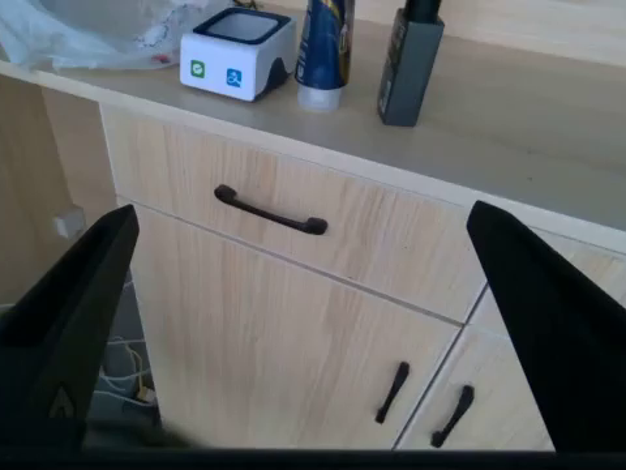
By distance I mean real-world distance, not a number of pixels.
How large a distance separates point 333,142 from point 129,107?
0.22m

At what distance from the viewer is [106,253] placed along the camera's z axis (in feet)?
0.31

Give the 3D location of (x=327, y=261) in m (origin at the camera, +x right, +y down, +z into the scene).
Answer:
(0.014, 0.029, 0.459)

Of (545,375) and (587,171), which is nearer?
(545,375)

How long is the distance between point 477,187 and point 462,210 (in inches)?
1.21

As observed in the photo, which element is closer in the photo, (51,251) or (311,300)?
(311,300)

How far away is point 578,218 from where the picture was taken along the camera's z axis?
14.07 inches

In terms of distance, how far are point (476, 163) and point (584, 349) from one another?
344 mm

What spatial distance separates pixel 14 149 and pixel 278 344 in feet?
3.54

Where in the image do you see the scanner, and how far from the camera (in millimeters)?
(235,55), 431 millimeters

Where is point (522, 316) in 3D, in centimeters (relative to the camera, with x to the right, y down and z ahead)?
(4.8, 1.9, 10.3)

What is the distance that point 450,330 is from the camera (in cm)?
45.8

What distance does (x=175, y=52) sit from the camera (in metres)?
0.50

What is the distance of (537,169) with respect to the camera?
0.41 metres

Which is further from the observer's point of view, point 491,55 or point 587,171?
point 491,55

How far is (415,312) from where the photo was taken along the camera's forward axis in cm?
45.9

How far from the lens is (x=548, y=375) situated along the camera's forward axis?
0.09 m

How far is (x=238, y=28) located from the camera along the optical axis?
0.47 metres
